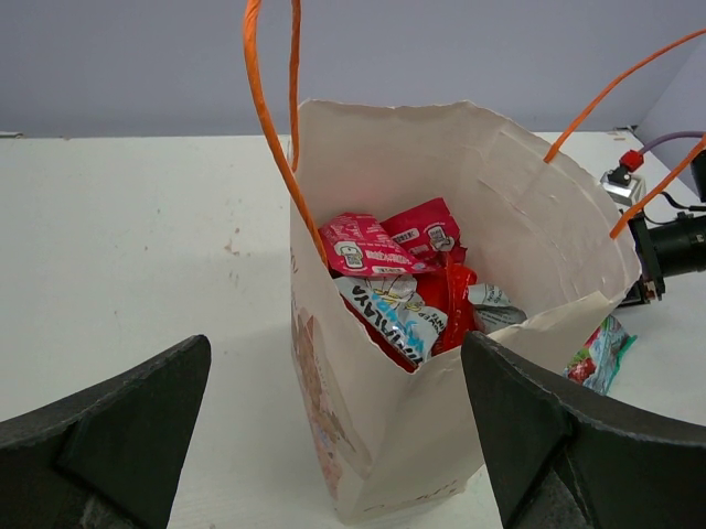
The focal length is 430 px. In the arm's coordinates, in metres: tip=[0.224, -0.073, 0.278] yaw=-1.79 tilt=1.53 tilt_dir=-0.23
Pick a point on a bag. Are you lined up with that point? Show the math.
Bag: at (395, 434)
Going straight down, the gripper lands at: (302, 504)
Offset right in the image: about 0.037 m
Offset up in the image: about -0.005 m (as if seen from straight overhead; perspective puts the point's pixel above the landing spot)
Image right, in the arm's axes = (cos(yaw), sin(yaw)) = (cos(-1.79), sin(-1.79)) = (-0.217, -0.976)
Image up, in the arm's axes = (-sin(yaw), cos(yaw)) = (0.976, -0.217)
Move = offset right * image right + offset up * image up = 0.037 * (-0.217, -0.976) + (-0.005) * (0.976, -0.217) = (-0.013, -0.035) m
New position = tip + move = (0.224, -0.073) + (-0.013, -0.035) = (0.211, -0.108) m
Distance to move = sqrt((-0.013)^2 + (-0.035)^2) = 0.037 m
Lined up (within 0.02 m)? 0.037 >= 0.02, so no
